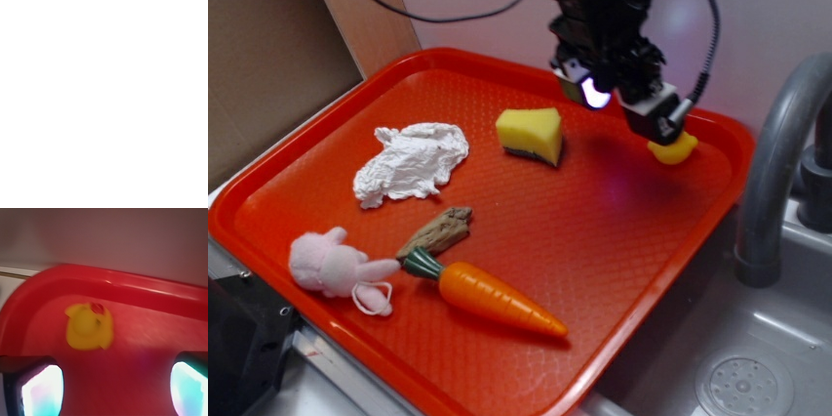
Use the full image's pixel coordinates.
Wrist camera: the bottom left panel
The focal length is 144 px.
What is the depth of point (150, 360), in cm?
11.0
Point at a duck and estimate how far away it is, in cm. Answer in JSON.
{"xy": [89, 327], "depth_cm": 11.3}
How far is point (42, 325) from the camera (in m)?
0.121
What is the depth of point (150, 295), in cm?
10.9
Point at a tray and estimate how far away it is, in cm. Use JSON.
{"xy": [162, 294], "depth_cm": 10.6}
